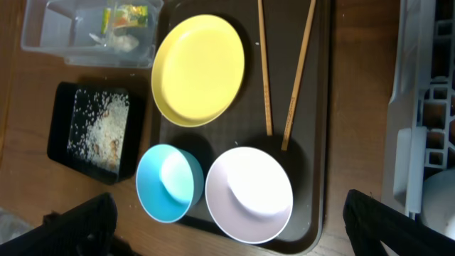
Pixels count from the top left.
With respect to the TCP, which is closer, the black tray at [236, 130] or the light blue bowl at [166, 205]?
Go with the black tray.

